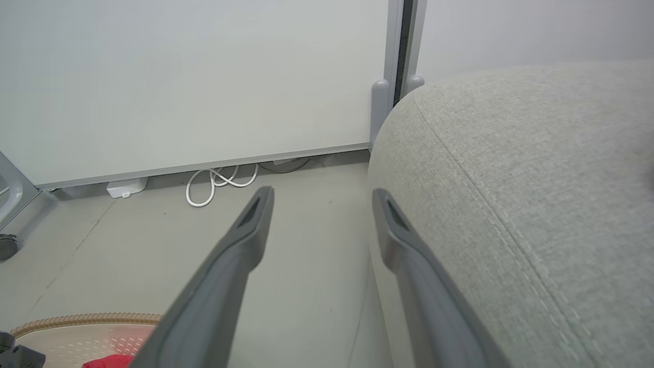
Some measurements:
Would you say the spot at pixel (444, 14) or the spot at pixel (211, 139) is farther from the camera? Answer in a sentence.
The spot at pixel (211, 139) is further away.
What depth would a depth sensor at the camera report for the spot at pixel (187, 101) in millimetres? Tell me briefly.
Maybe 550 mm.
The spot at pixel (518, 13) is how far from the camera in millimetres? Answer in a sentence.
Its depth is about 493 mm.
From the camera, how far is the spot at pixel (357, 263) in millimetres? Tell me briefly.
Close to 500 mm.
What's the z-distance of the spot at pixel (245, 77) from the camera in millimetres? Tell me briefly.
Depth: 531 mm.
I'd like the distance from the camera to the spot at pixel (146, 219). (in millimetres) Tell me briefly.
Looks like 629 mm.
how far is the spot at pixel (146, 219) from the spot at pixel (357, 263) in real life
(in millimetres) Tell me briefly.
About 542 mm.
